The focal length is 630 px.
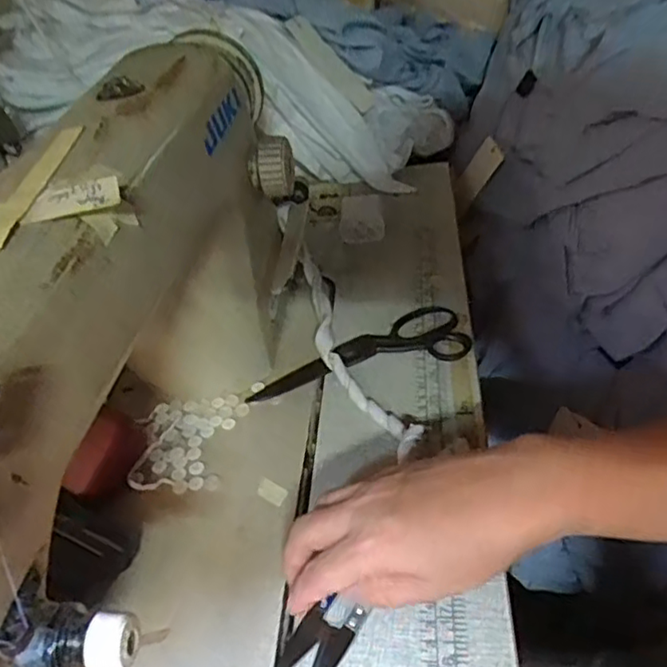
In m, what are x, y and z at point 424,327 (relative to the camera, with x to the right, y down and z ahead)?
(0.073, -0.005, 0.499)

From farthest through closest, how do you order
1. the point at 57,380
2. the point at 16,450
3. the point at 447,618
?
the point at 447,618 > the point at 57,380 > the point at 16,450

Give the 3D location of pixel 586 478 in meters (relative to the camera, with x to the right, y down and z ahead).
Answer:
(0.118, 0.067, 0.291)

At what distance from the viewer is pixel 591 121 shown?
1.818ft

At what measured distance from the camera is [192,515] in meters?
0.39

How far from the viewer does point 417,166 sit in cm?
70.4

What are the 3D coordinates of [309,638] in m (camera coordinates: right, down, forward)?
(-0.012, 0.157, 0.323)

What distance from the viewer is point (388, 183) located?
677 millimetres

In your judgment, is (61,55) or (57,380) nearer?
(57,380)

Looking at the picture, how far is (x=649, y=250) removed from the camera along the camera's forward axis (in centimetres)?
50.0

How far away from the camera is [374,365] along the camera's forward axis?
46.8 cm

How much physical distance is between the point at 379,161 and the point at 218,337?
13.04 inches

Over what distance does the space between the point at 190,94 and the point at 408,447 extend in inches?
9.75

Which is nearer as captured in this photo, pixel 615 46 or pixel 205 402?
pixel 205 402

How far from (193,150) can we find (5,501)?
0.23 m

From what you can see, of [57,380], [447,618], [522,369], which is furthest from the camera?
[522,369]

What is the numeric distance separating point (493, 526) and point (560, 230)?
371mm

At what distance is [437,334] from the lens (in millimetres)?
487

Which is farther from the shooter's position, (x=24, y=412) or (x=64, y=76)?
(x=64, y=76)

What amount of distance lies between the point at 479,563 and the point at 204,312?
23.3 cm

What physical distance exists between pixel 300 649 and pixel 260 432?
0.15 m

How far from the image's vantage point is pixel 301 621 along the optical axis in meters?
0.33

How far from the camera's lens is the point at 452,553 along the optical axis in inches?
11.29
